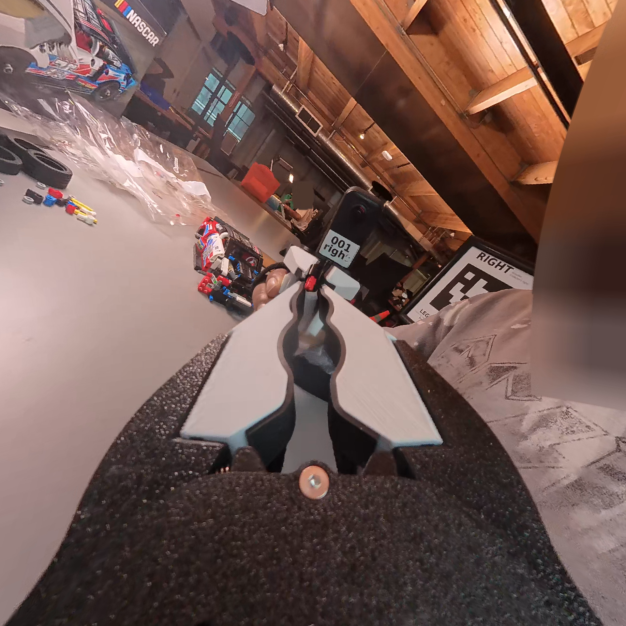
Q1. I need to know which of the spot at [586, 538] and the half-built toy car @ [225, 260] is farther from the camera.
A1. The half-built toy car @ [225, 260]

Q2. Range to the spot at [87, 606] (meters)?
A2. 0.038 meters

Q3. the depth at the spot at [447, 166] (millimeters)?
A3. 4057 millimeters

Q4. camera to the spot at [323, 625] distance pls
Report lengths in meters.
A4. 0.037 meters

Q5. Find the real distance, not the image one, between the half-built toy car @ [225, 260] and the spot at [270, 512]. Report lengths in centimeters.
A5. 41.8 centimeters

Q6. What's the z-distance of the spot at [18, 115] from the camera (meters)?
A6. 0.389 meters

